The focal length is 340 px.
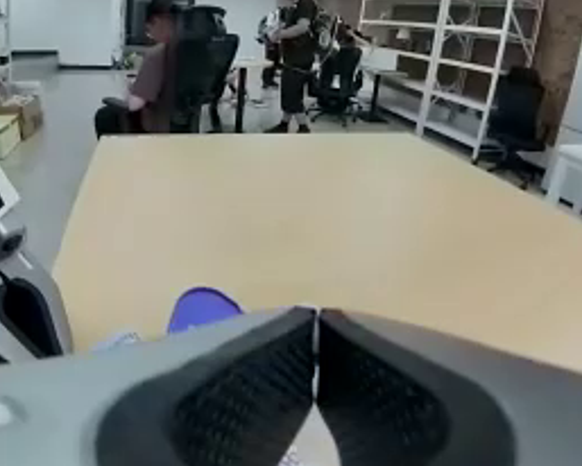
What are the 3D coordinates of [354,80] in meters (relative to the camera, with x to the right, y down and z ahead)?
(0.832, -1.982, 4.097)

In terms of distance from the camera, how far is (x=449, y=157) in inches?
38.40

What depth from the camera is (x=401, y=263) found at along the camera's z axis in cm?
50.8

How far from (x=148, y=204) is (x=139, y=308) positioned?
0.795 feet

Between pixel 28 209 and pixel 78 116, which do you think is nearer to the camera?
pixel 28 209

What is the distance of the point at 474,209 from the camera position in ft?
2.23

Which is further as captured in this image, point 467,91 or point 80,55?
point 80,55

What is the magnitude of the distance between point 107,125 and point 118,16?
454.1 cm

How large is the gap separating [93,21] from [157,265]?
6.32 meters

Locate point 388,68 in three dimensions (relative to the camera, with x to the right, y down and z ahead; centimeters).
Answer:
(137.4, -226.3, 426.3)

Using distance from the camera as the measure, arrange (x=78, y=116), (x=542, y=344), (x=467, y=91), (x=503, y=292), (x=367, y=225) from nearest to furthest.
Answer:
(x=542, y=344)
(x=503, y=292)
(x=367, y=225)
(x=78, y=116)
(x=467, y=91)

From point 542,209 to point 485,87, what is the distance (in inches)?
157.10

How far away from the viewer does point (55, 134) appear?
2.79 meters

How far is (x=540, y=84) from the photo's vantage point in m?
2.78

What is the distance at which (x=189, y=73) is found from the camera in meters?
1.58

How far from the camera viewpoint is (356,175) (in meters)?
0.78

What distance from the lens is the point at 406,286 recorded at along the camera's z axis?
0.46 m

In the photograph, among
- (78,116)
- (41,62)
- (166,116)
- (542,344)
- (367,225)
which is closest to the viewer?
(542,344)

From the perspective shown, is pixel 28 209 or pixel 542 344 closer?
pixel 542 344

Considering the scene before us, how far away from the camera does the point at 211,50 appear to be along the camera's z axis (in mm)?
1581

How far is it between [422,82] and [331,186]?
4.52m

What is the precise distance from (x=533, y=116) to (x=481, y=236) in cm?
328.6

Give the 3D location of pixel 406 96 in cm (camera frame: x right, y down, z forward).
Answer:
(185.9, -213.6, 493.6)
